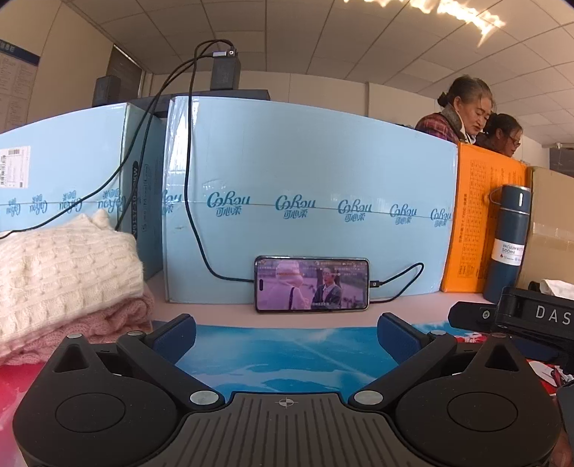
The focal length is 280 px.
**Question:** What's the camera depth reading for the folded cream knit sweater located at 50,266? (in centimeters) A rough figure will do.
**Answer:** 19 cm

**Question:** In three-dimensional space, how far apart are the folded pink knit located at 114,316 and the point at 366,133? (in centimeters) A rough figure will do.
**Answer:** 38 cm

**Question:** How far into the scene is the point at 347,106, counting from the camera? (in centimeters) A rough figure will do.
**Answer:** 378 cm

